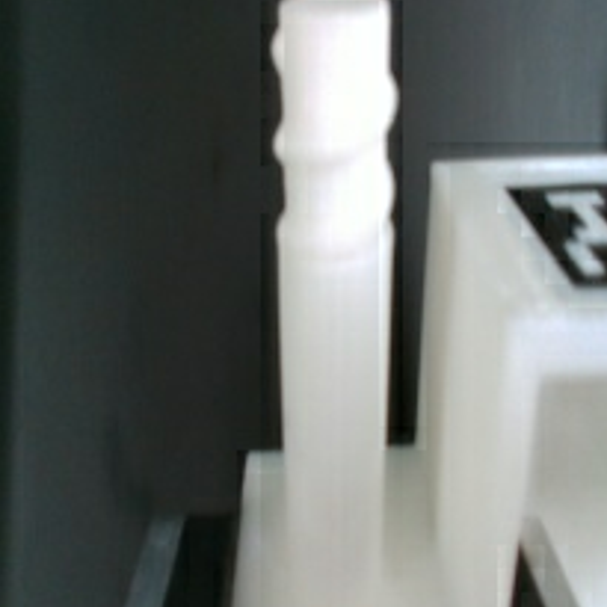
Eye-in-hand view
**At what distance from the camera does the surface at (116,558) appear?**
approx. 15.2 cm

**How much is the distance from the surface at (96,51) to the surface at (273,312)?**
approx. 7.8 cm

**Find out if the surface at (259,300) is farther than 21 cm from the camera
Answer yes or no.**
no

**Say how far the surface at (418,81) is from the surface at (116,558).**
approx. 12.9 cm

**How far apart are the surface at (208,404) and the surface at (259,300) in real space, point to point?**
approx. 2.5 cm

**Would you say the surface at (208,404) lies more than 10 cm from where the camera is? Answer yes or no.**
yes

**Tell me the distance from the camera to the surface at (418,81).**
approx. 14.8 cm

